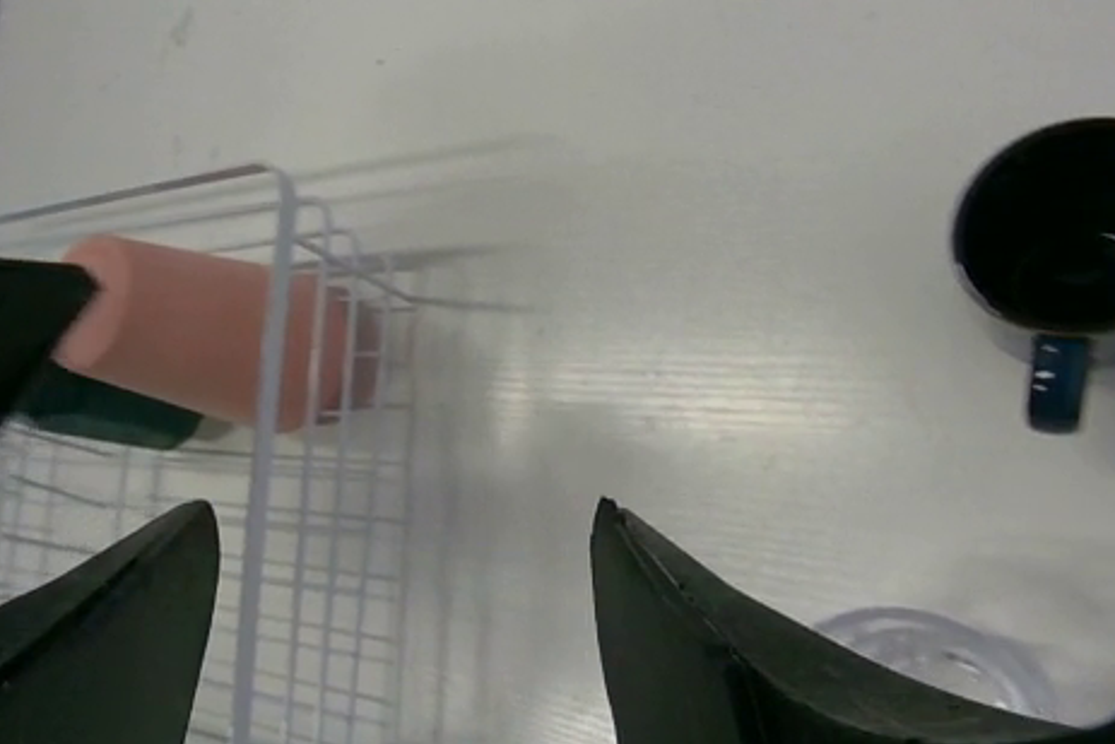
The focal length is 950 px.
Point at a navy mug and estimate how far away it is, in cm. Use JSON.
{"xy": [1070, 222], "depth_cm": 30.9}
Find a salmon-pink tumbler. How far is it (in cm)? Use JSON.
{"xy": [169, 331], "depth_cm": 40.6}
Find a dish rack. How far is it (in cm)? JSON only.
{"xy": [295, 723], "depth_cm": 50.4}
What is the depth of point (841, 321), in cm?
37.1
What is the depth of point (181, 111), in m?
0.625
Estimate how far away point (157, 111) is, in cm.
64.1
